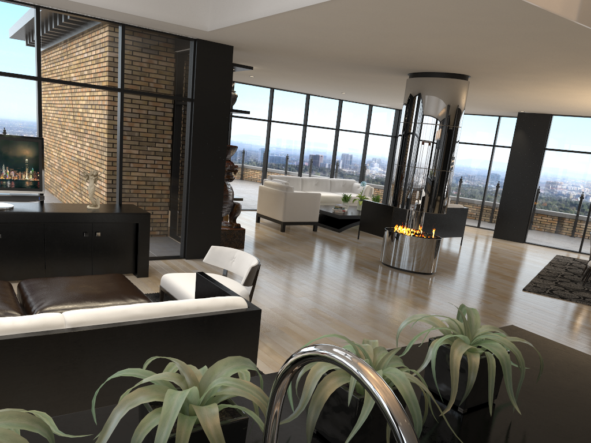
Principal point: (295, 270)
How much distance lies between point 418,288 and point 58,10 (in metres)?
5.16

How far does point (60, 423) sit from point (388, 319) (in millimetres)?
4439

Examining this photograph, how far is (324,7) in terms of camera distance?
408 centimetres

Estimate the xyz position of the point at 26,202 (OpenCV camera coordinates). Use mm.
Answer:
(-2890, -725, 5468)

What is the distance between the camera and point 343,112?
12.6 meters

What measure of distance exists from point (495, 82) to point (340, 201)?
533 centimetres

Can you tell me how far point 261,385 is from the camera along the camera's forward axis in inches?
39.9

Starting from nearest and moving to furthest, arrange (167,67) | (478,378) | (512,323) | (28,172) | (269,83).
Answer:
(478,378) → (28,172) → (512,323) → (167,67) → (269,83)

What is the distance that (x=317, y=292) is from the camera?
19.4 ft

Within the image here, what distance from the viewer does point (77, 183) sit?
19.3 feet

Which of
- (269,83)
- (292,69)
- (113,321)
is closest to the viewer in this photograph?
(113,321)

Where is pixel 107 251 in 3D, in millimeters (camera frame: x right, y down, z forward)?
(-2054, -203, 5571)

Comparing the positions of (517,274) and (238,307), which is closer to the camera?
(238,307)

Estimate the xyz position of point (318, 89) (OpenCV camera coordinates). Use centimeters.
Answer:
(48, -373, 1049)

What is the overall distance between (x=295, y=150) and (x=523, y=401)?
1118 centimetres

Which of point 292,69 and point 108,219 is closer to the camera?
point 108,219

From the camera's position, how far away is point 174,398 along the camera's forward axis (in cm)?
82

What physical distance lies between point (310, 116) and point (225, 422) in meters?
11.9

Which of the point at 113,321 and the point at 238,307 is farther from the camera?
the point at 238,307

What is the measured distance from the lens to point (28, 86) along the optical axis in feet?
17.6

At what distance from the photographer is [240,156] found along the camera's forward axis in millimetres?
11319

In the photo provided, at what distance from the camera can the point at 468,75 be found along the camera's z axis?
6707 mm

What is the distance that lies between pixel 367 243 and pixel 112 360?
7237 mm
